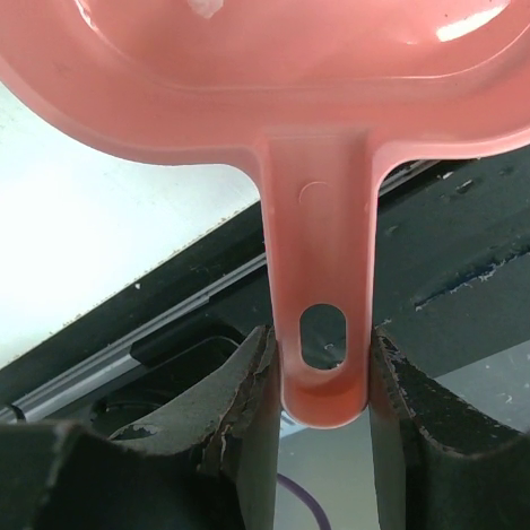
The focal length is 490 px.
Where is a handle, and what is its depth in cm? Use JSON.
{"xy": [316, 181], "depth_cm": 11.9}
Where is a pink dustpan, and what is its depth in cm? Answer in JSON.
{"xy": [306, 90], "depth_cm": 13.0}
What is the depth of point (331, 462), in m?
0.381
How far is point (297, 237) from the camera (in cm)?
12.4
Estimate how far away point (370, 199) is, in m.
0.120
